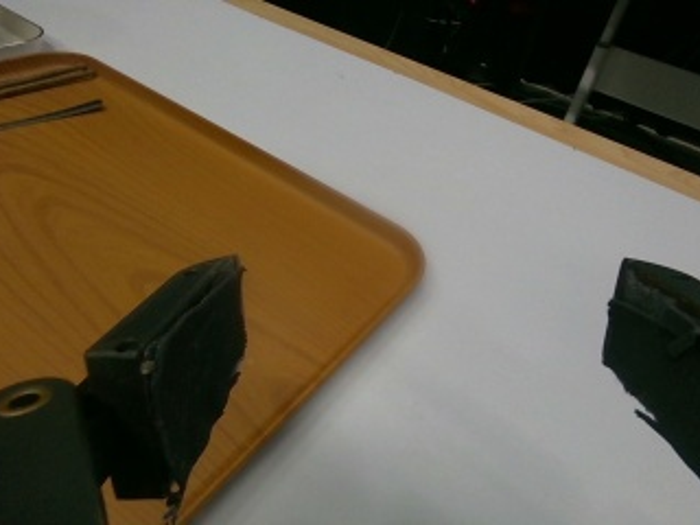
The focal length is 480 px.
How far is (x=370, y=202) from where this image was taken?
32.6 cm

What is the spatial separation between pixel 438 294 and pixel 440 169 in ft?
0.444

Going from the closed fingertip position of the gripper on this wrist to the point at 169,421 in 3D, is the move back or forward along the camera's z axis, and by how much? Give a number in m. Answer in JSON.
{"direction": "back", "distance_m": 0.043}

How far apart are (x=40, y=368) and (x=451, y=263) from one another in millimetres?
214

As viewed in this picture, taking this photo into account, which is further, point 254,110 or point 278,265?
point 254,110

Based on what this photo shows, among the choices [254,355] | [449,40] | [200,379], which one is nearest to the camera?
[200,379]

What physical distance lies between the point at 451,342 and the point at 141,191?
0.210 metres

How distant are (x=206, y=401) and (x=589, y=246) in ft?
0.999

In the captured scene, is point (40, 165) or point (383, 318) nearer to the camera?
point (383, 318)

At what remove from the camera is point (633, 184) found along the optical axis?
1.264ft

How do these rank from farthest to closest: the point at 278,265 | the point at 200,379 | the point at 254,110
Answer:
the point at 254,110 > the point at 278,265 > the point at 200,379

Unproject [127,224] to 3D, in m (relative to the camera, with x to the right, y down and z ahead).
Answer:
(-0.127, -0.022, 0.279)

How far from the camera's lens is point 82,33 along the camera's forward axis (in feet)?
1.574

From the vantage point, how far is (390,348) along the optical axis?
238mm

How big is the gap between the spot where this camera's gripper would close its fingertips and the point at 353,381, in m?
0.121

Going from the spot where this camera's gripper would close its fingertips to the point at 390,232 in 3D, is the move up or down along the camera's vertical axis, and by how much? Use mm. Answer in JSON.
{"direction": "up", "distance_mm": 24}

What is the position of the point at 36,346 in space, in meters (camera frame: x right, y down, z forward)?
(-0.138, 0.037, 0.216)

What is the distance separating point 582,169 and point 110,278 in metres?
0.362

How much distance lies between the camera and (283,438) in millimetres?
199

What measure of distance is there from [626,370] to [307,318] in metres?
0.176

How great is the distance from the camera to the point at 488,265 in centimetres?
29.1

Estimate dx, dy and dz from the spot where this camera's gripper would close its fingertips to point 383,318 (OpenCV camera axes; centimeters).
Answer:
(0.2, 2.2, 13.3)

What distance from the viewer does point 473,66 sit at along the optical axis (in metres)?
1.734

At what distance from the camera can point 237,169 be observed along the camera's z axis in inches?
13.00

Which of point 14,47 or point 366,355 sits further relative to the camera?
point 14,47

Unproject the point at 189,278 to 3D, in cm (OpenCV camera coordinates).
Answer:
(-2.8, 0.3, 8.5)

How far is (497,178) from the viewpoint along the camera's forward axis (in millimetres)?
368
